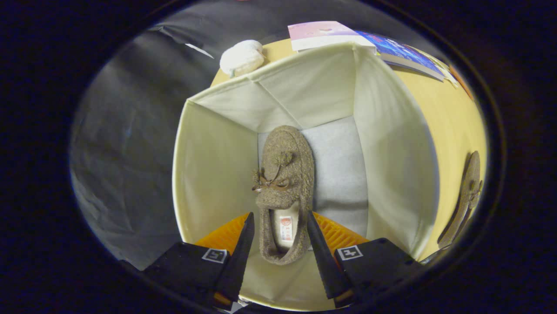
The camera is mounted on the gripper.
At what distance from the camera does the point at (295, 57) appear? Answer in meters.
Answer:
Estimated at 0.077 m.
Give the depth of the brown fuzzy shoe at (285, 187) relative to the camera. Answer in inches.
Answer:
Somewhere near 6.4 in.
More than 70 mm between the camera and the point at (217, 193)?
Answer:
Yes
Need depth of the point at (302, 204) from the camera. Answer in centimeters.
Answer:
Around 15.3 cm.
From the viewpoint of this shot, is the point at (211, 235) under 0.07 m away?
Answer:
No
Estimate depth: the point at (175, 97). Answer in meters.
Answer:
0.396 m or so.
